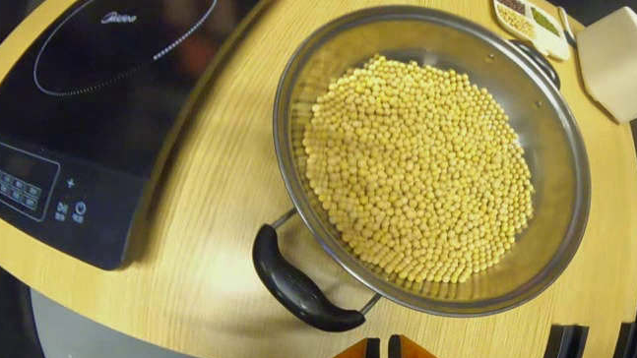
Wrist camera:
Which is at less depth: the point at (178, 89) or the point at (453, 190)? Between the point at (178, 89) and the point at (453, 190), the one closer to the camera is the point at (178, 89).
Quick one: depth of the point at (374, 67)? The scene depth at the point at (374, 67) is 246 millimetres.
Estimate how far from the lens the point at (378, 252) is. The camera sees the point at (378, 252) at a depth of 201 millimetres.
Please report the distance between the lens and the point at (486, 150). Along the camera's viewing axis, the point at (486, 150) is 239 millimetres out.
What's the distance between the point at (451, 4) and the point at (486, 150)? From the point at (451, 4) to the point at (486, 150) it is 254 millimetres.
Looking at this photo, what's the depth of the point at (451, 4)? The camera sees the point at (451, 4) at a depth of 324 millimetres.
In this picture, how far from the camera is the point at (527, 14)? The point at (527, 14) appears at a camera distance of 336 millimetres.
